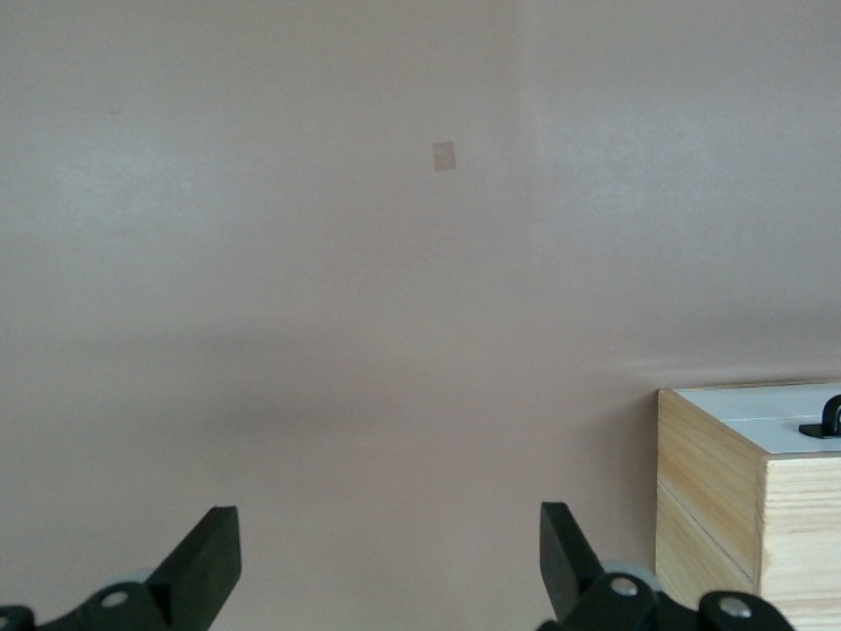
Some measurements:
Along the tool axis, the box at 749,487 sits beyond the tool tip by 26.0 cm.
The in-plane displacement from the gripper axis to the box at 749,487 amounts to 28.8 cm to the right and 10.3 cm down.
